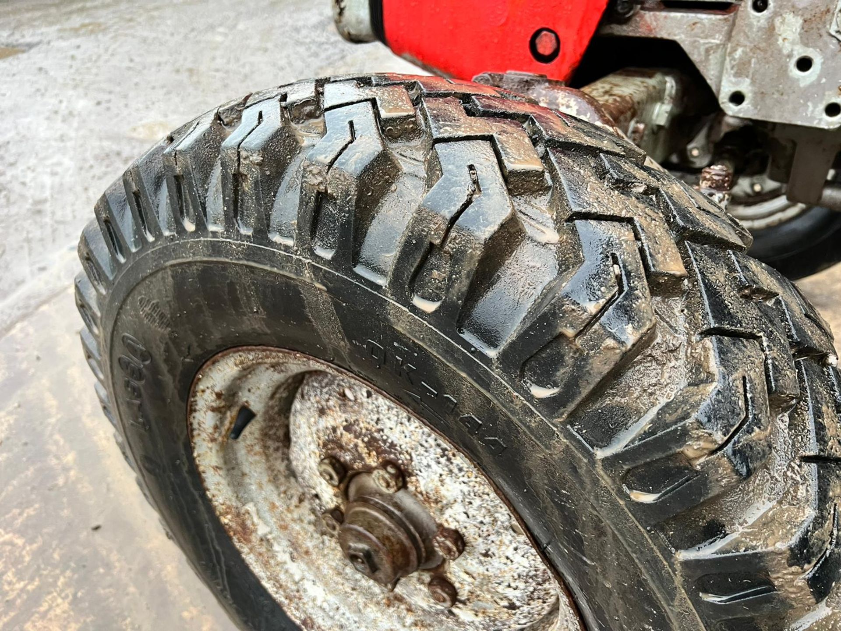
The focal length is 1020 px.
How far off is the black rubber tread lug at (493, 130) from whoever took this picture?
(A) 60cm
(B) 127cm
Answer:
A
